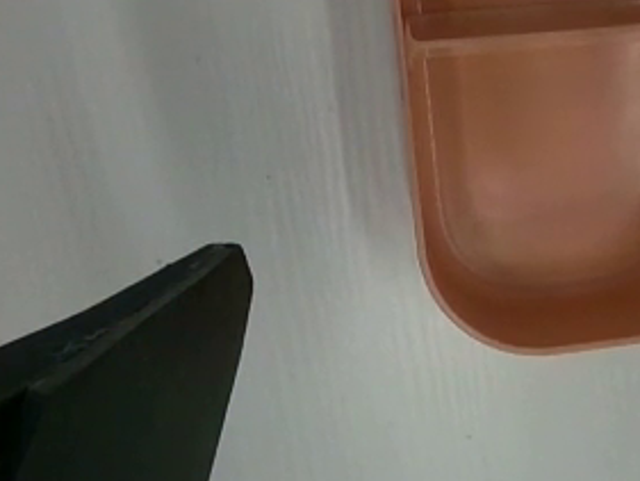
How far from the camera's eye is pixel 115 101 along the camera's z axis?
300mm

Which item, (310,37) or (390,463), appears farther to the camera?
(390,463)

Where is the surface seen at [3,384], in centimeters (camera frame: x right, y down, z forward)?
(-3.1, 1.4, 9.8)

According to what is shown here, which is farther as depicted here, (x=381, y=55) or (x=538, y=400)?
(x=538, y=400)

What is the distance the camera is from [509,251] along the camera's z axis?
0.301m

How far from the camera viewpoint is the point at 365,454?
1.070 feet

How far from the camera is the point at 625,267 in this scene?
298 mm

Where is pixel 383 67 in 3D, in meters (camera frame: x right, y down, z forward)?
(0.021, -0.057, 0.290)

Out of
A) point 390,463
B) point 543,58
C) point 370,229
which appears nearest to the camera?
point 543,58

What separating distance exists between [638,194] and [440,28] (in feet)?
0.300

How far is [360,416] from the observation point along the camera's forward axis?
32.2cm

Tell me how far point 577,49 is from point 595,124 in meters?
0.026

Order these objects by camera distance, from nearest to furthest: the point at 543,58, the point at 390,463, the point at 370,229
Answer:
1. the point at 543,58
2. the point at 370,229
3. the point at 390,463

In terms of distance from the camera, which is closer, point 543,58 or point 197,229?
point 543,58

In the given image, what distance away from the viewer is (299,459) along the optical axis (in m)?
0.328

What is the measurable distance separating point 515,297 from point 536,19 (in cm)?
9.4

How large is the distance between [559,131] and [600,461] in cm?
12.4

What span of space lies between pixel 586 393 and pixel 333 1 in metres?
0.163

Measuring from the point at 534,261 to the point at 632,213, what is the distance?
38 millimetres

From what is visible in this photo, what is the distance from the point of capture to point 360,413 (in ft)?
1.057

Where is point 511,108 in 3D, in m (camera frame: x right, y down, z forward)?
(0.063, -0.044, 0.288)

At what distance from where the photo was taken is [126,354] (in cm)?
11.3

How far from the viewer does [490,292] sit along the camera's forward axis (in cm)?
30.1
